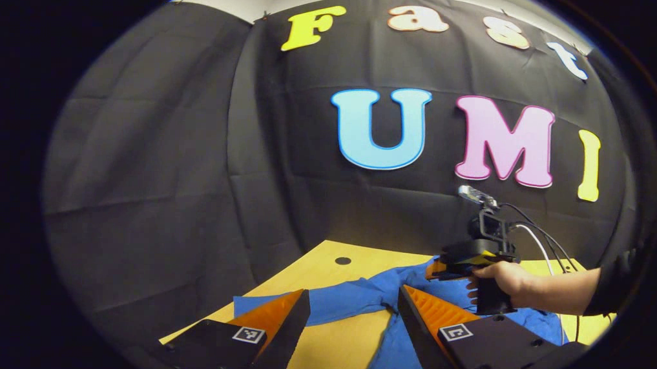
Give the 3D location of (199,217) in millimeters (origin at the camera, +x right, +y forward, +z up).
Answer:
(-473, 636, -122)

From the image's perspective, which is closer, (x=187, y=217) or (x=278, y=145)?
(x=187, y=217)

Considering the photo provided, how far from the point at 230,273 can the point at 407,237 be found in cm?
71.4

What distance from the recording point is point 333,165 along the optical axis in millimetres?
728

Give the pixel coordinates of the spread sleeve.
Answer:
(338, 300)

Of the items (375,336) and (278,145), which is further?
(278,145)

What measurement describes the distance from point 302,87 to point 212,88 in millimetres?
380

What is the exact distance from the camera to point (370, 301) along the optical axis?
1.329 feet

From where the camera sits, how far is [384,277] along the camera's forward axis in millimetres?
508

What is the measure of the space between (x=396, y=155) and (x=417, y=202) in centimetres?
19.6

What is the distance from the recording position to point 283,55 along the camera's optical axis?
705 millimetres

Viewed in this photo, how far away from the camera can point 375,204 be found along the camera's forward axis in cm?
70.3

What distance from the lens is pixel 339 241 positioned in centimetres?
79.0

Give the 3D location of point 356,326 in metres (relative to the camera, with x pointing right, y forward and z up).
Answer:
(0.049, 0.331, -0.335)

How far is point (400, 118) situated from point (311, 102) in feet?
1.06

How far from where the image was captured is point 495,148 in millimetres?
494

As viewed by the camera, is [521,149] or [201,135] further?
[201,135]

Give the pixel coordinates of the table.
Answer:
[324, 364]

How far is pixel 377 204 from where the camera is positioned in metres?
0.70
